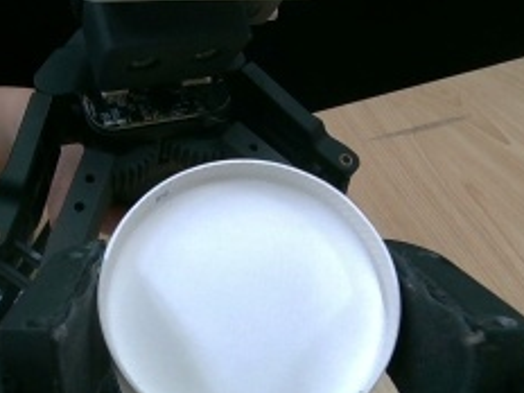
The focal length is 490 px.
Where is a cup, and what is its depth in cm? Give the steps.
Pixel: (247, 290)
Endpoints: (114, 364), (397, 285)
Apparent size = sqrt((397 - 114)^2 + (364 - 285)^2) = 294 px
Actual size: about 5.0 cm
Distance = focal length * actual size / apparent size = 490 * 5.0 / 294 = 8.3 cm
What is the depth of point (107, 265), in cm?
8.6
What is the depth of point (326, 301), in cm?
8.6
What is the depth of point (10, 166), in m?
0.151
